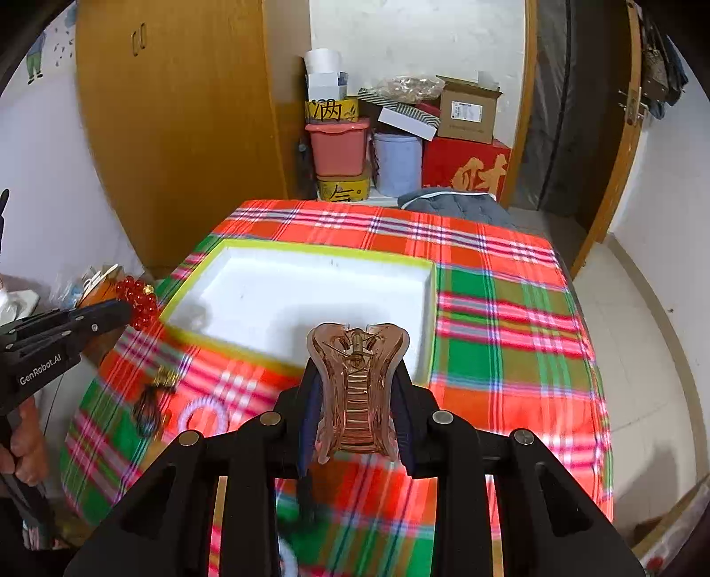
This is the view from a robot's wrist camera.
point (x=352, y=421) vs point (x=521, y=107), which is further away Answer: point (x=521, y=107)
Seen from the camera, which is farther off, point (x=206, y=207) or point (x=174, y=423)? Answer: point (x=206, y=207)
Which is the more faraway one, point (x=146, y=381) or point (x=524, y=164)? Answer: point (x=524, y=164)
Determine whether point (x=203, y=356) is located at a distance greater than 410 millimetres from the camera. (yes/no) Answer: no
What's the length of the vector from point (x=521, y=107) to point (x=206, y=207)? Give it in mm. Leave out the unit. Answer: 1401
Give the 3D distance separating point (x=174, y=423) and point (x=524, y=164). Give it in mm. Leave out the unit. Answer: 1899
